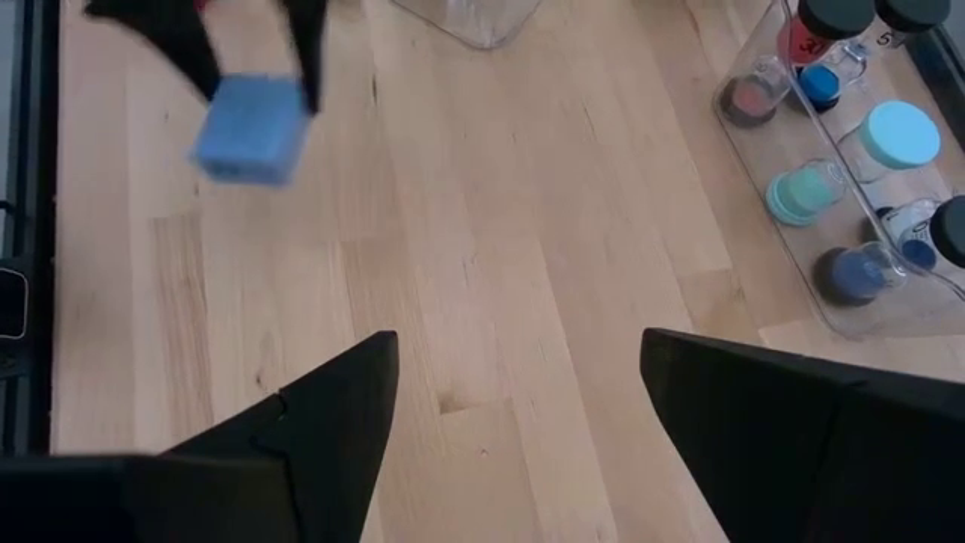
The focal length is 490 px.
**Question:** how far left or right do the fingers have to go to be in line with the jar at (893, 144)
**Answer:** right 23.4 centimetres

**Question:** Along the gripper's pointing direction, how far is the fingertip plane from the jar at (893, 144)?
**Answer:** 20.1 centimetres

